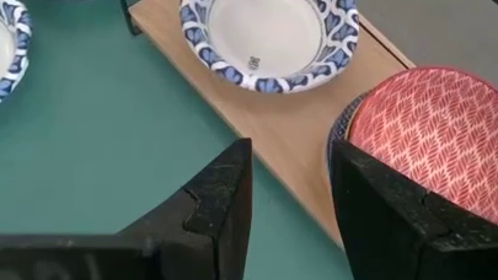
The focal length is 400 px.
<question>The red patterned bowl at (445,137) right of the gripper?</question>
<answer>yes</answer>
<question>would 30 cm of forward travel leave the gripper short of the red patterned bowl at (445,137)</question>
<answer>no</answer>
